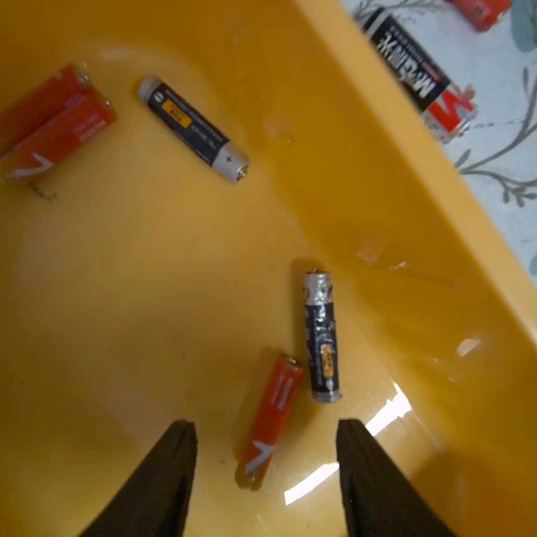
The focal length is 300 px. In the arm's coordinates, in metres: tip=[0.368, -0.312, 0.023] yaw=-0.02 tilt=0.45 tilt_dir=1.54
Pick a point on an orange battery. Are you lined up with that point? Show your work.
Orange battery: pixel (287, 375)
Spot straight below the gripper: (274, 426)
Error right in the picture ≈ 0.005 m
Error up in the picture ≈ 0.016 m
Picture right, in the arm's axes = (cos(yaw), sin(yaw)) = (cos(-0.02), sin(-0.02)) = (1.000, -0.020)
Picture up, in the arm's axes = (-sin(yaw), cos(yaw)) = (0.020, 1.000)
Move = error right × picture right + error up × picture up = 0.005 × (1.000, -0.020) + 0.016 × (0.020, 1.000) = (0.005, 0.016) m
Goal = tip + move = (0.368, -0.312) + (0.005, 0.016) = (0.373, -0.296) m
Distance to move = √(0.005² + 0.016²) = 0.017 m
Lined up (within 0.02 m)? 0.017 < 0.02, so yes
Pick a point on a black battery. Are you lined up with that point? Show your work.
Black battery: pixel (316, 280)
Spot straight below the gripper: (274, 426)
Error right in the picture ≈ 0.014 m
Error up in the picture ≈ 0.046 m
Picture right, in the arm's axes = (cos(yaw), sin(yaw)) = (cos(-0.02), sin(-0.02)) = (1.000, -0.020)
Picture up, in the arm's axes = (-sin(yaw), cos(yaw)) = (0.020, 1.000)
Move = error right × picture right + error up × picture up = 0.014 × (1.000, -0.020) + 0.046 × (0.020, 1.000) = (0.015, 0.046) m
Goal = tip + move = (0.368, -0.312) + (0.015, 0.046) = (0.383, -0.266) m
Distance to move = √(0.015² + 0.046²) = 0.048 m
Lined up (within 0.02 m)? 0.048 ≥ 0.02, so no
